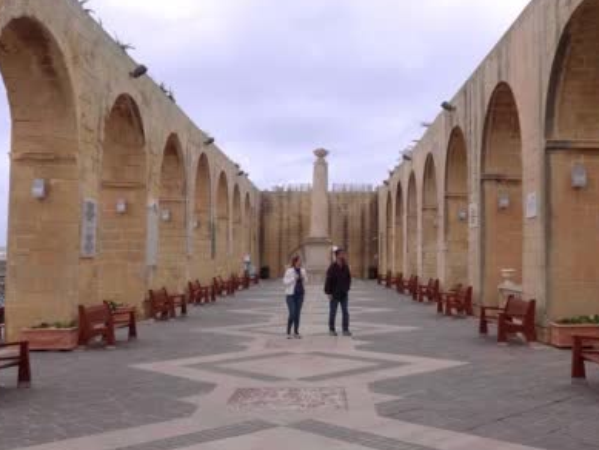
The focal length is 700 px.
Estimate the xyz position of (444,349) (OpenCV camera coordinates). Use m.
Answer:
(2.10, 1.80, 10.30)

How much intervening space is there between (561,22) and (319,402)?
669 cm

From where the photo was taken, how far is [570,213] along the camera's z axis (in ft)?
35.3

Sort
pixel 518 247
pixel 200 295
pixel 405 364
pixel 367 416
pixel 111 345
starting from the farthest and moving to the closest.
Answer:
1. pixel 200 295
2. pixel 518 247
3. pixel 111 345
4. pixel 405 364
5. pixel 367 416

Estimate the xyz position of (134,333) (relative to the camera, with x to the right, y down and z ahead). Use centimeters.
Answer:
(-274, 180, 1161)

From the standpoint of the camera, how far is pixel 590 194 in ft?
35.2

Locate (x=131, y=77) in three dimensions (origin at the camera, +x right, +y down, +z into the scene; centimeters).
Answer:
(-329, -288, 1367)

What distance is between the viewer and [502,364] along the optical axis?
8.86m

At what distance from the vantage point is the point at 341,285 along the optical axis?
12038mm

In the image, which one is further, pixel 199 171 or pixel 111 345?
pixel 199 171

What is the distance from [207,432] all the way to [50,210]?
6288mm

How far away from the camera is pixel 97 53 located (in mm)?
11708

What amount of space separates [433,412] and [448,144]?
545 inches

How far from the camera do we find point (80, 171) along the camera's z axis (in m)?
10.7

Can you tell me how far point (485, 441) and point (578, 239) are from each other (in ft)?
21.1

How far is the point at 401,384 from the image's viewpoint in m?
7.43

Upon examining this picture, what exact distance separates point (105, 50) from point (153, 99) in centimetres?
352

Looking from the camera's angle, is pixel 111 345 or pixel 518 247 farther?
pixel 518 247

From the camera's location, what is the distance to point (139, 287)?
14.4 meters

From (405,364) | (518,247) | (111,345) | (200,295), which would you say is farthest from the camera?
(200,295)

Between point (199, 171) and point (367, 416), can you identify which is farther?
point (199, 171)

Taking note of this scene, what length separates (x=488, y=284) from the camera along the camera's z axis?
49.1ft

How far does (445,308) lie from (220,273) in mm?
12115
